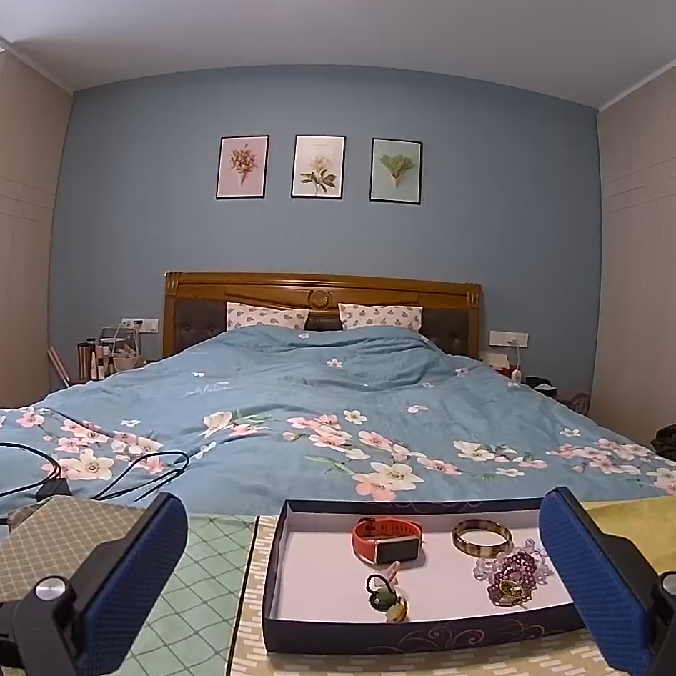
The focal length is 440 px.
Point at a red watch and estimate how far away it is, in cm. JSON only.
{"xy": [383, 549], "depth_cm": 36.5}
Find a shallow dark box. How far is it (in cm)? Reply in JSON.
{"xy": [323, 575], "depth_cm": 34.6}
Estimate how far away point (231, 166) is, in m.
2.318
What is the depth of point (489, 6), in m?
1.493
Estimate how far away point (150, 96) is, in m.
2.201
